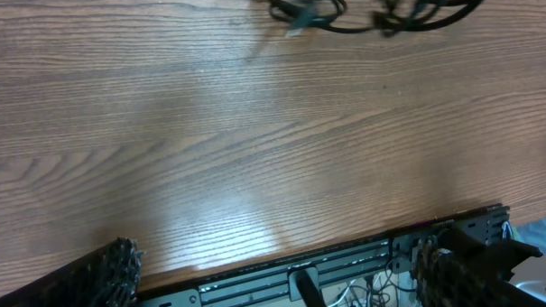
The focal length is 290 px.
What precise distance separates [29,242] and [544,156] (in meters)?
0.835

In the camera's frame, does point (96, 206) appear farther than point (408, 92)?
No

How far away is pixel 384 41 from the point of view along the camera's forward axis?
411mm

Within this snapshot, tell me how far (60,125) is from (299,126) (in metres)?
0.291

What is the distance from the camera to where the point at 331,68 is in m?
0.402

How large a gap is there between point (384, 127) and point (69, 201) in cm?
43.6

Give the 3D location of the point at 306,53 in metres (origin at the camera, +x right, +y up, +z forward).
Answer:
(0.045, 0.133, 0.389)

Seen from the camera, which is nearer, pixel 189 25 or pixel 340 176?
pixel 189 25

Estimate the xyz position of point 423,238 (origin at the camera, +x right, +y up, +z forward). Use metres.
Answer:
(0.248, -0.140, 0.474)

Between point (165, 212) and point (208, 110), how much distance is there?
0.484 feet

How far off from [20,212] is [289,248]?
1.142 feet

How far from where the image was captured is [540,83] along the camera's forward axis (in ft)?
1.622

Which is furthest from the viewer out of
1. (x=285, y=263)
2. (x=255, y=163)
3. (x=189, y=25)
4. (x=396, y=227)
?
(x=396, y=227)

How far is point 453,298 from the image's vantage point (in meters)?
0.079

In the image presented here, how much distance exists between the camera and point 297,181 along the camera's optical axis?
16.86 inches

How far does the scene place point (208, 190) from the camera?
40.1 centimetres

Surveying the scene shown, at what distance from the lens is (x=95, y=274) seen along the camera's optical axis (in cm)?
7.7

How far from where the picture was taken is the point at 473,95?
1.533 ft

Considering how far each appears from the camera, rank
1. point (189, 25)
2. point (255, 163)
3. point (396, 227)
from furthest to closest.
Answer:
point (396, 227) → point (255, 163) → point (189, 25)

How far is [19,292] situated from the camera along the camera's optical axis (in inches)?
2.47

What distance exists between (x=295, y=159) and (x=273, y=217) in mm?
91

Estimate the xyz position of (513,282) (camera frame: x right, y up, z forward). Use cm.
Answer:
(25.9, -13.9, 30.7)
